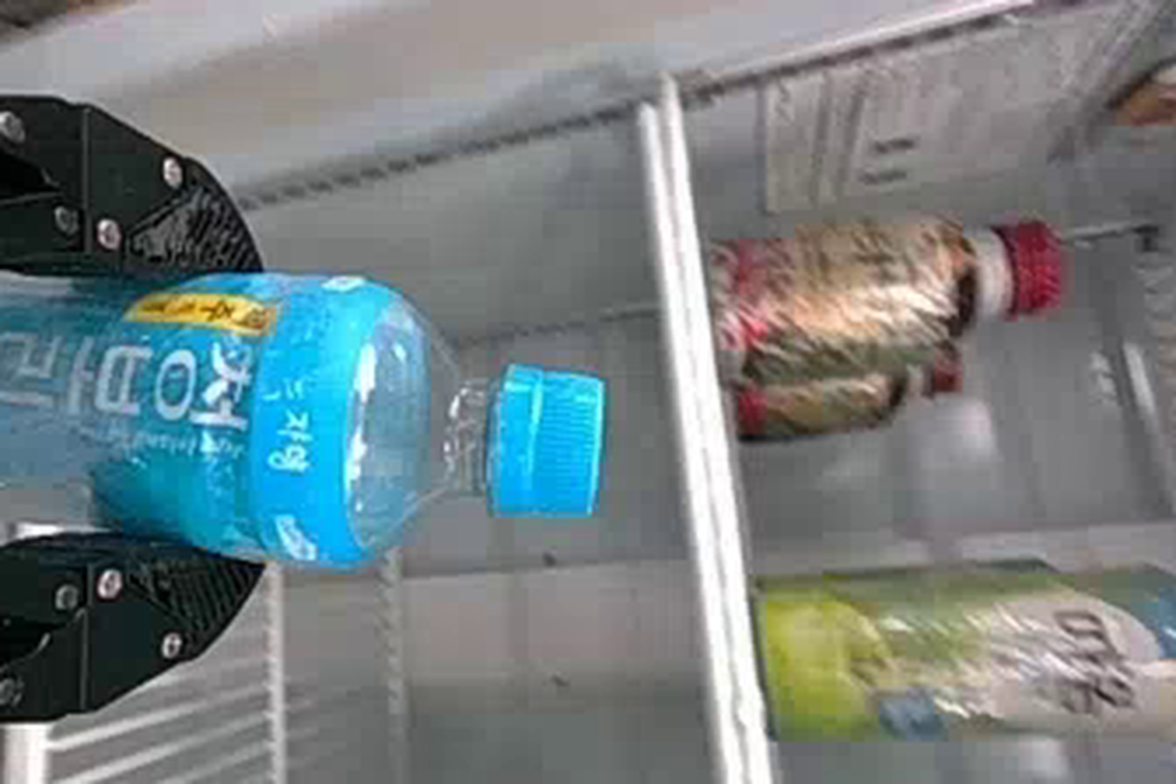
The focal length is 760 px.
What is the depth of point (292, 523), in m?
0.142
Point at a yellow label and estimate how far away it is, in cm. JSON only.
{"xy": [236, 313], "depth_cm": 15.0}
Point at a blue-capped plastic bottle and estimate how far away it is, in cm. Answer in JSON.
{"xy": [246, 414], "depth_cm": 14.1}
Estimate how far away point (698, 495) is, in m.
0.247
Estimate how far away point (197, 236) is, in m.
0.162
